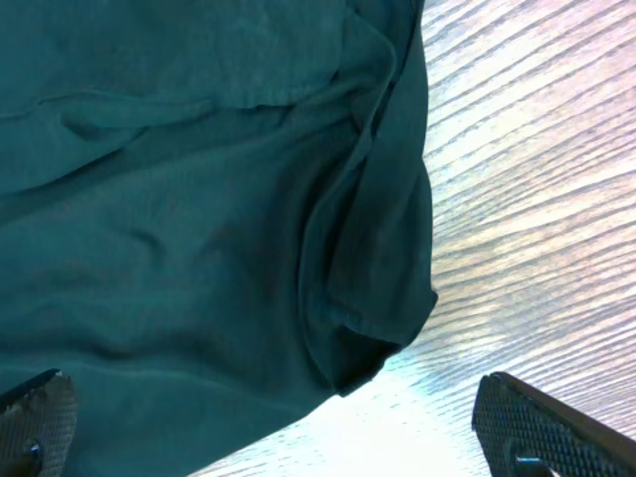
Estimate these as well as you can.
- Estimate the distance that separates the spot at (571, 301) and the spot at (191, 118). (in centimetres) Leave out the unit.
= 23.3
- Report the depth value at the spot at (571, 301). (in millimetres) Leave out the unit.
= 251
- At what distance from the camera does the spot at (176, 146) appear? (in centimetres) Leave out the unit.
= 23.6
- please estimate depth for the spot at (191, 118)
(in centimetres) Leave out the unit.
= 23.3
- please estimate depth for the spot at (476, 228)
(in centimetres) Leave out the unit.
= 24.4
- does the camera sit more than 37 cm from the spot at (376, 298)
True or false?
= False.
